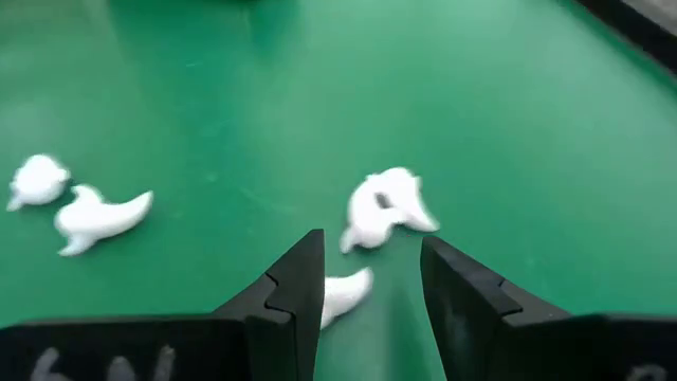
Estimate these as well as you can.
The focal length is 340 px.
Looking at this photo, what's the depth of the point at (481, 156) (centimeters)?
Depth: 17.9 cm.
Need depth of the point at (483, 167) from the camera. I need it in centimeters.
The camera is 17.4 cm from the point at (483, 167).
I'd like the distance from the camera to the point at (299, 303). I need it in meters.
I'd estimate 0.066 m.
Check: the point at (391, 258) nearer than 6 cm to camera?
no
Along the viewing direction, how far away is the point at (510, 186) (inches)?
Depth: 6.6 in.
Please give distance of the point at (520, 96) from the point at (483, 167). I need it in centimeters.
Estimated: 7.0 cm.
